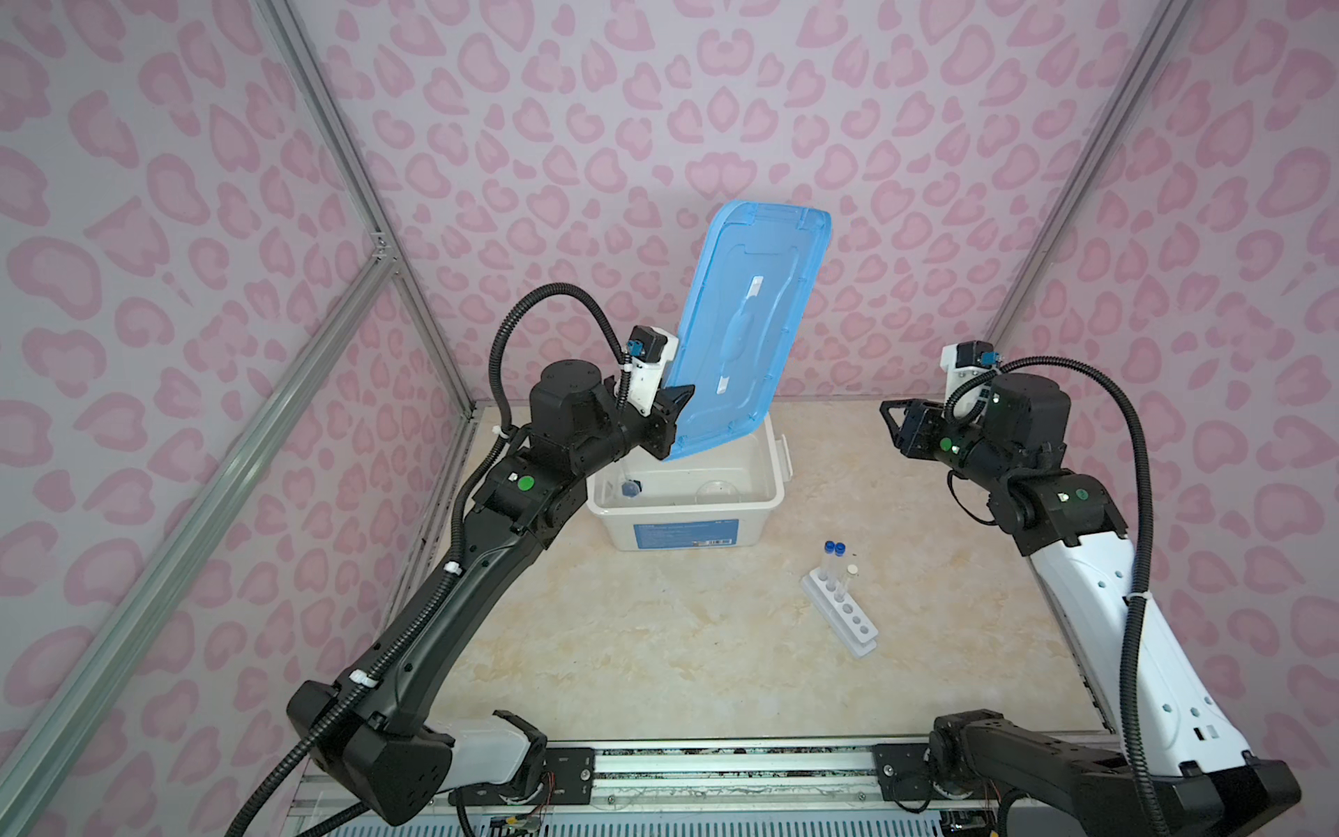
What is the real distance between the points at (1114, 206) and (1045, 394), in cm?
59.1
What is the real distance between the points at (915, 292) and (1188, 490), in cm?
55.0
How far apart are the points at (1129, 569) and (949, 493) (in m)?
0.187
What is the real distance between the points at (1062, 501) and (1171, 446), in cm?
47.5
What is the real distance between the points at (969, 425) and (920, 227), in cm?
53.6
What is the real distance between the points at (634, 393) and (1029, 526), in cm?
40.5
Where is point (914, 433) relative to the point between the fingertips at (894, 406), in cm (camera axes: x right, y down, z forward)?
-1.6, 3.9, -10.1
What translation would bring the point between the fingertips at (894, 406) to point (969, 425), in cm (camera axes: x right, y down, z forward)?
3.8, 3.0, -12.0
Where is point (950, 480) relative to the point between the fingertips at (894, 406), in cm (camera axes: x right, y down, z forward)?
2.9, 9.4, -9.3
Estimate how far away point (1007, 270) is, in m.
1.025
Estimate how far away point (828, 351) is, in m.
1.162
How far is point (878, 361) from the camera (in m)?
1.181
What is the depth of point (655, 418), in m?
0.575
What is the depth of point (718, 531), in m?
0.905
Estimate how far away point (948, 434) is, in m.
0.597
